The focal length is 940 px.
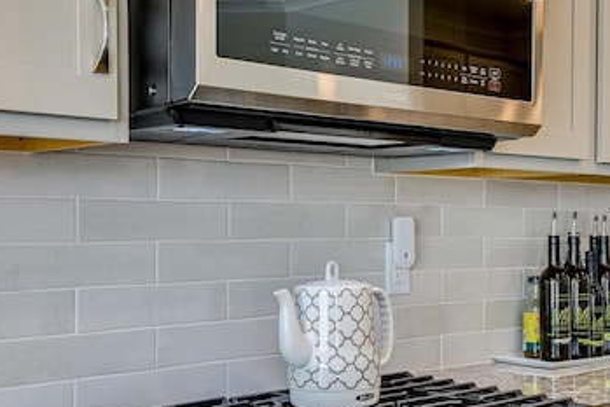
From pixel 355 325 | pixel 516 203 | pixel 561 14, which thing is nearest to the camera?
pixel 355 325

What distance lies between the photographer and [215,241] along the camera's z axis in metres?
1.85

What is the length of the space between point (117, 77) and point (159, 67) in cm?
7

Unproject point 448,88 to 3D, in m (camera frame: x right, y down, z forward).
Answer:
(0.26, -0.21, 1.71)

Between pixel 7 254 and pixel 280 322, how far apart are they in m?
0.48

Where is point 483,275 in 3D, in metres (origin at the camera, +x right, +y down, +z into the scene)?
(0.46, 0.18, 2.38)

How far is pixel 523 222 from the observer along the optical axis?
248 centimetres

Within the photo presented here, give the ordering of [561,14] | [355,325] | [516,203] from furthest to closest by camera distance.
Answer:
1. [516,203]
2. [561,14]
3. [355,325]

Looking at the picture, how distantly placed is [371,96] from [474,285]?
928mm

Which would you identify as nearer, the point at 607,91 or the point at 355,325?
the point at 355,325

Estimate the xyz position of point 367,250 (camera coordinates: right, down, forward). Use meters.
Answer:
(0.14, 0.11, 2.12)

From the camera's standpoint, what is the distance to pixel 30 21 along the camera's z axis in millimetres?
1295

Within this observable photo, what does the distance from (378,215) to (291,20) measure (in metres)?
0.76

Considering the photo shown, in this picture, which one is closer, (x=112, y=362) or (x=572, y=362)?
(x=112, y=362)

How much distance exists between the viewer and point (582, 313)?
7.69 feet

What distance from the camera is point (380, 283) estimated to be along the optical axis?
7.03 ft

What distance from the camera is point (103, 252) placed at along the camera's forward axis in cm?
170

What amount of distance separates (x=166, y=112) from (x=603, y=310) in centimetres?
145

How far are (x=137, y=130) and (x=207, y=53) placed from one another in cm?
19

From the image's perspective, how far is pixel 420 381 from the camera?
79.7 inches

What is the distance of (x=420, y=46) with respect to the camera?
1662 mm

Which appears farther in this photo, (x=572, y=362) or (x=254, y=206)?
(x=572, y=362)

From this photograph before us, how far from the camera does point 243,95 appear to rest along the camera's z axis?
56.0 inches
